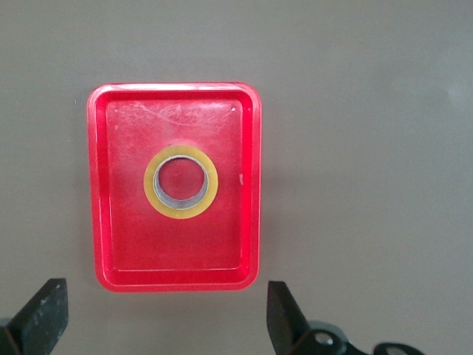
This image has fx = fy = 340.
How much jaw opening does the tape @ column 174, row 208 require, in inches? about 4.3 in
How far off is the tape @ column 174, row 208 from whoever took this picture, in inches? about 20.1 in
